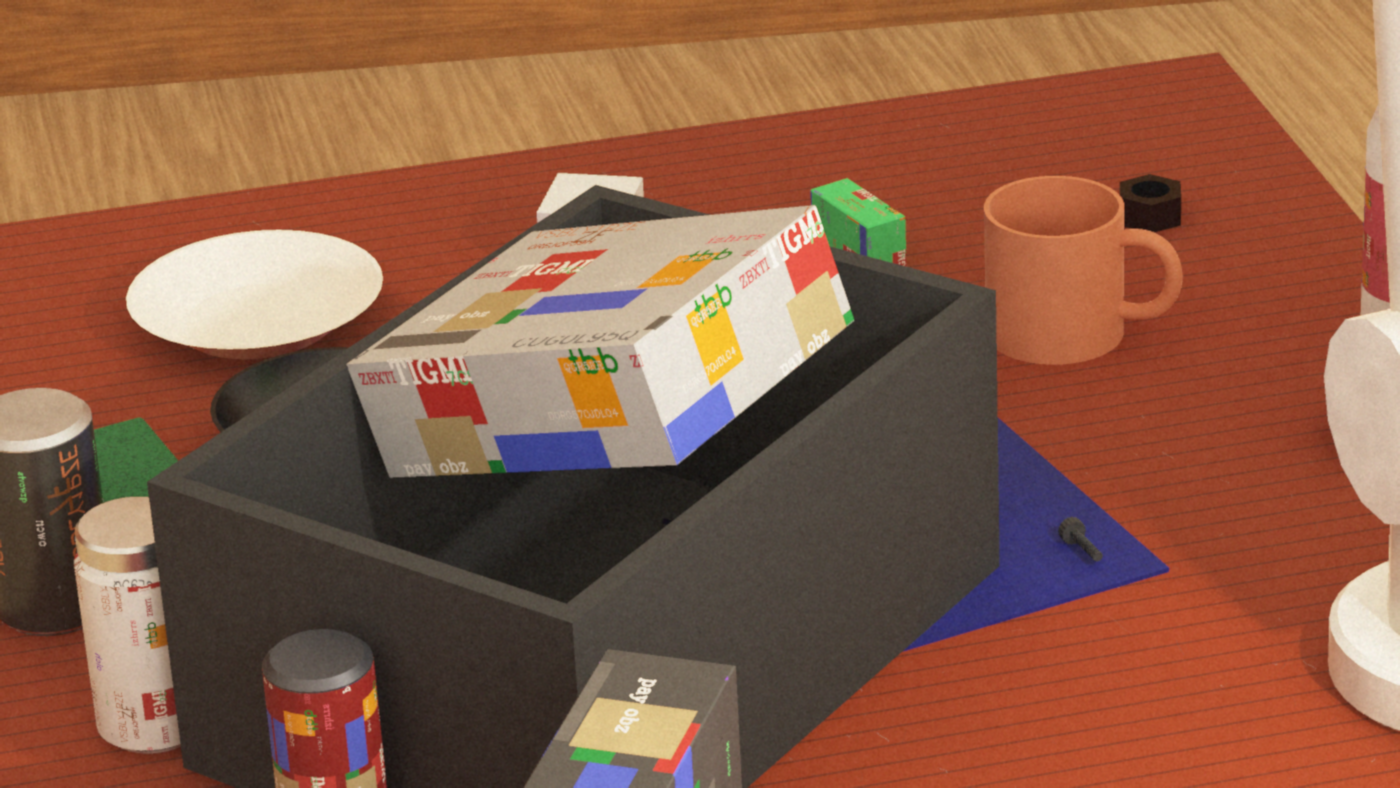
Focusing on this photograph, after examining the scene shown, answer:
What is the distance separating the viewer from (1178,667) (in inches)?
85.68

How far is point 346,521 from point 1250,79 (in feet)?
8.474

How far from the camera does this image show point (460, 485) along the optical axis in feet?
7.409

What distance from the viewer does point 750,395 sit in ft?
6.842

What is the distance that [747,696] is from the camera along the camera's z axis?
6.791 feet

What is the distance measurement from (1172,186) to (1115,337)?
0.589 ft

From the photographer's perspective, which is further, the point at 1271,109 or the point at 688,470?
the point at 1271,109

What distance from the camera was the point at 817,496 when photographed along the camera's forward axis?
2080mm

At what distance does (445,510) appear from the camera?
2.252 m

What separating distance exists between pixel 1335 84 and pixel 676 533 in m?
2.722

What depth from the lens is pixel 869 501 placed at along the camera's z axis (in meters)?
2.126

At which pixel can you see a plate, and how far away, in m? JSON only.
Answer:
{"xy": [254, 292], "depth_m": 2.592}

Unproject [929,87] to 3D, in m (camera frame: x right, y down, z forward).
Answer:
(0.255, -0.341, 4.621)

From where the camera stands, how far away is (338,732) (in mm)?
1968

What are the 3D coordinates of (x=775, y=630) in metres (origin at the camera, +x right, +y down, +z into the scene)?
(0.038, 0.118, 2.077)

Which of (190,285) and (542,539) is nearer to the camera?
(542,539)

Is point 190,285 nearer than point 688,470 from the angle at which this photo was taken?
No

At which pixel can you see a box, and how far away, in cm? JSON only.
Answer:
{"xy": [860, 222], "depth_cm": 256.5}

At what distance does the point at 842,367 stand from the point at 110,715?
17.20 inches
